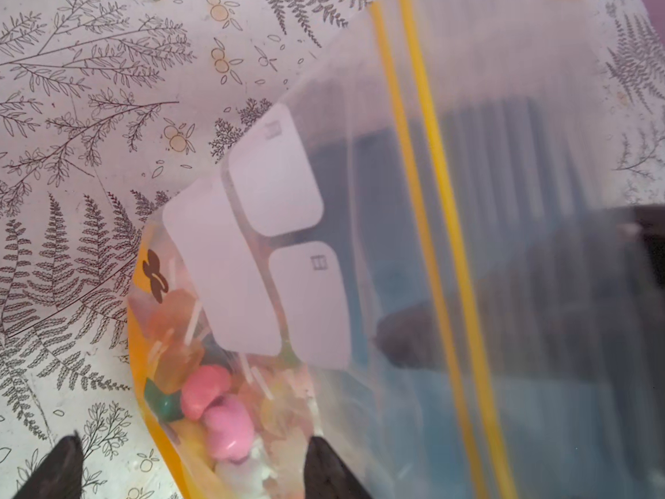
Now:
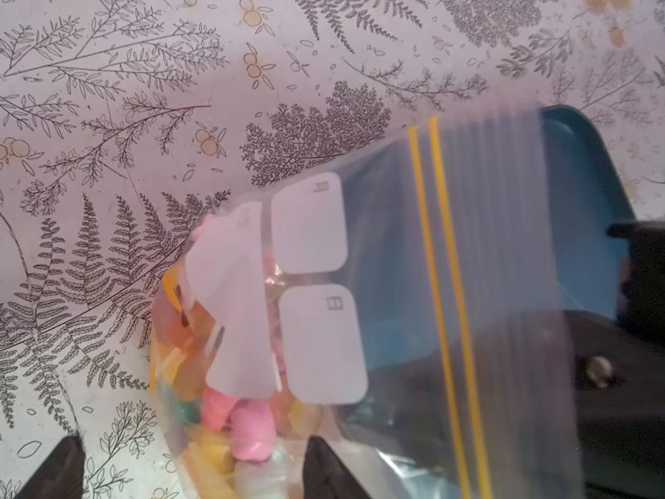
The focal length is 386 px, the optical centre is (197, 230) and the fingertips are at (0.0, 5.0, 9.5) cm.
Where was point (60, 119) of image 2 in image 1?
[23, 118]
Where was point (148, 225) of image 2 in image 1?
[117, 223]
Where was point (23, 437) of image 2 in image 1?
out of view
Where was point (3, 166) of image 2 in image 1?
out of view
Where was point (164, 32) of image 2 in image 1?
[129, 28]
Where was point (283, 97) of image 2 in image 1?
[251, 91]
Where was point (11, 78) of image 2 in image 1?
out of view
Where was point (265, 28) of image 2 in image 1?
[232, 23]
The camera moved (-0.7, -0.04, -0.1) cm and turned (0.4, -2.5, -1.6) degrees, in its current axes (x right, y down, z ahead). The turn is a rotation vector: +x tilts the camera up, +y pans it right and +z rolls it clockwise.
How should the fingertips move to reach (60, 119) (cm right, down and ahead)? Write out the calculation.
Same point in image 1: (23, 118)
Lens distortion: small
Without the rotation = (23, 118) rotated by (-0.4, 2.5, 1.6) degrees = (46, 118)
Shift in x = 46 - 60 = -14 px
Pixels from centre = 46 - 197 = -151 px
Depth = (focal length × move right - pixels from centre × move ahead) / shift = (386 × (-0.7) - (-151) × (-0.1)) / (-14) = (-270.2 - 15.1) / (-14) = -285.3 / (-14) = 20.4 cm
Right of the camera ≈ -7.3 cm
Down from the camera ≈ -5.5 cm
Offset = (right, down, depth) - fingertips = (-7.3, -5.5, 20.4) - (0.0, 5.0, 9.5) = (-7.3, -10.5, 10.9) cm
Between the fingers? no
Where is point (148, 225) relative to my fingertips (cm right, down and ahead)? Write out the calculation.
Same point in image 1: (117, 223)
Lens distortion: small
Without the rotation = (117, 223) rotated by (-0.4, 2.5, 1.6) degrees = (135, 224)
Shift in x = 135 - 148 = -13 px
Pixels from centre = 135 - 197 = -62 px
Depth = (focal length × move right - pixels from centre × move ahead) / shift = (386 × (-0.7) - (-62) × (-0.1)) / (-13) = (-270.2 - 6.2) / (-13) = -276.4 / (-13) = 21.3 cm
Right of the camera = (x - centre x) × depth / focal length = (148 - 197) × 21.3 / 386 = -2.7 cm
Down from the camera = (y - centre y) × depth / focal length = (225 - 230) × 21.3 / 386 = -0.3 cm
Offset = (right, down, depth) - fingertips = (-2.7, -0.3, 21.3) - (0.0, 5.0, 9.5) = (-2.7, -5.3, 11.8) cm
Between the fingers? no
